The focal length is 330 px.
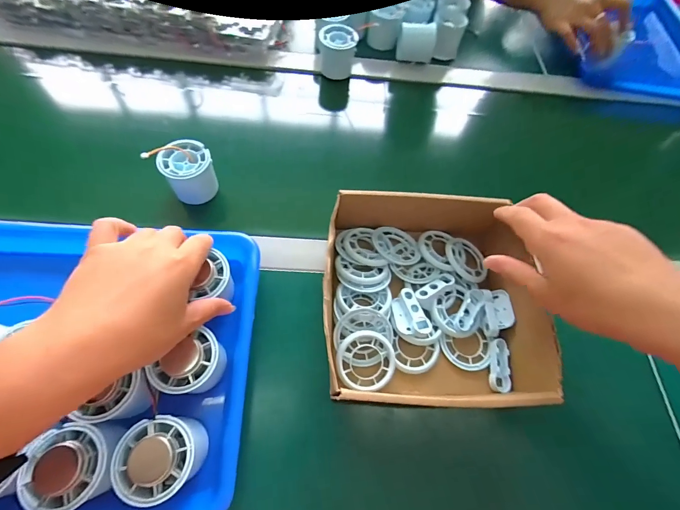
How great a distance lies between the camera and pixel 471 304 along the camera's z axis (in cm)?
34.8

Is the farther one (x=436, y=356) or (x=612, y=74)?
(x=612, y=74)

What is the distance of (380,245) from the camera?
357 mm

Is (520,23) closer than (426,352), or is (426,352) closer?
(426,352)

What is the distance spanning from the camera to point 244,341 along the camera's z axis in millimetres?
303

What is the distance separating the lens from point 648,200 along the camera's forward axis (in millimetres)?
914

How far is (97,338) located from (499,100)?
5.403 feet

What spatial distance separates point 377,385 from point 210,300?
0.564 feet

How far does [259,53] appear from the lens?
0.514 meters

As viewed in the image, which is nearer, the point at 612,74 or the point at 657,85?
the point at 657,85

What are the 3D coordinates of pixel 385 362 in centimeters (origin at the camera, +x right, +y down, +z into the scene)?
(4.4, 10.6, 32.0)

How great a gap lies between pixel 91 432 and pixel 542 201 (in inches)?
15.66

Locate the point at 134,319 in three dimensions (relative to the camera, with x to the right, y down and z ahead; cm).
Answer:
(-12.7, 4.0, 20.1)

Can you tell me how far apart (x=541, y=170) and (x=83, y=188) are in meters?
2.463

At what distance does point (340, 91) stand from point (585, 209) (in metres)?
1.074

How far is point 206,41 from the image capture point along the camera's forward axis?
50.0cm

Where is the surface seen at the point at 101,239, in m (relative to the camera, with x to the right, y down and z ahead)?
(-0.178, -0.011, 0.242)

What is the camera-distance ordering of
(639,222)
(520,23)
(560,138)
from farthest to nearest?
1. (560,138)
2. (639,222)
3. (520,23)

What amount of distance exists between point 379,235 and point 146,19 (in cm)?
47.9

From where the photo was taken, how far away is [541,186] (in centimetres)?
132.0

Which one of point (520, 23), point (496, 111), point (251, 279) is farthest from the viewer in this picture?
point (496, 111)

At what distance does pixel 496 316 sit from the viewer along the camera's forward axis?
1.125ft

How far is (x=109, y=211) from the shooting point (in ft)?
6.565
